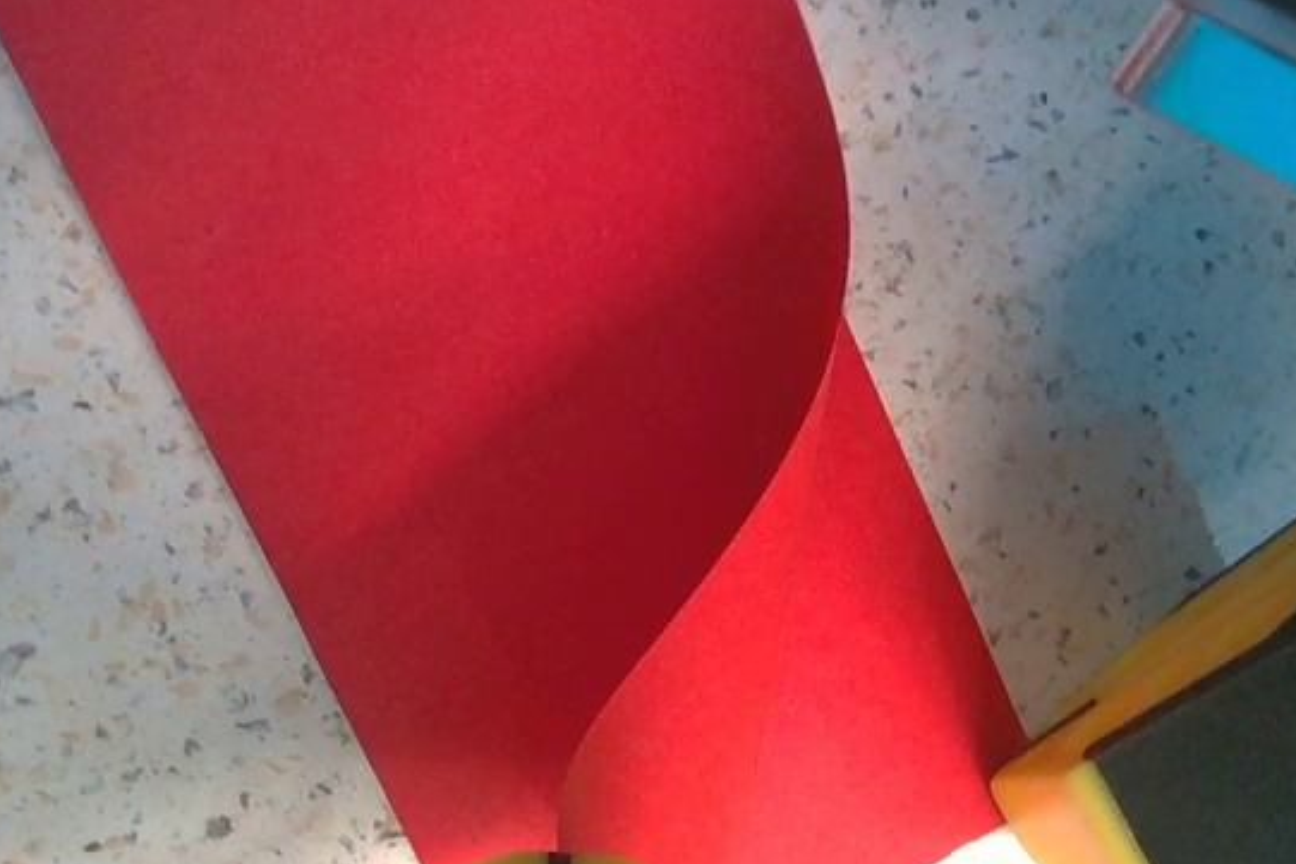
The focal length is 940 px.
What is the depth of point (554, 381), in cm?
13.9
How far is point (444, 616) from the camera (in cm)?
13.7
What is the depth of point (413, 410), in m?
0.136
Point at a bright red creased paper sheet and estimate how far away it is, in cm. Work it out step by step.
Location: (482, 264)
Opposite edges: (254, 533), (846, 233)
Span in pixels = √((846 − 254)² + (533 − 233)²) = 664 px
Actual span ≈ 10.1 cm
Distance = focal length × actual span / span in pixels = 940 × 10.1 / 664 = 14.3 cm
